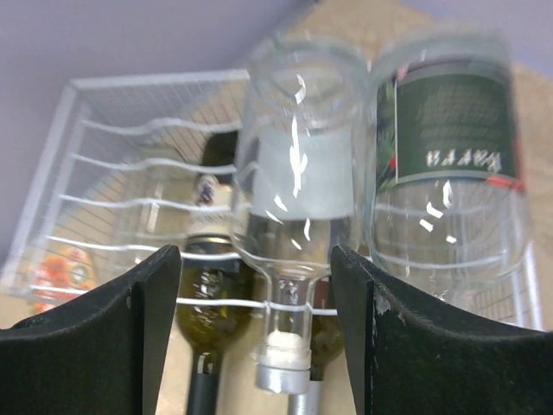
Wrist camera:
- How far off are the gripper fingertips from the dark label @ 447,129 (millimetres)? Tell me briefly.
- Estimated at 137 mm.
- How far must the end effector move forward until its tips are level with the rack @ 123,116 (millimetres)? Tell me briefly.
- 251 mm more.
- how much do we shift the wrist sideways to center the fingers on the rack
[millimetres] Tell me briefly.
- Roughly 144 mm left for the rack.
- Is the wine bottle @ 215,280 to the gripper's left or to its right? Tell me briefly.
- The wine bottle @ 215,280? left.
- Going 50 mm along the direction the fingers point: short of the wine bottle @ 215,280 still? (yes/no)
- Yes
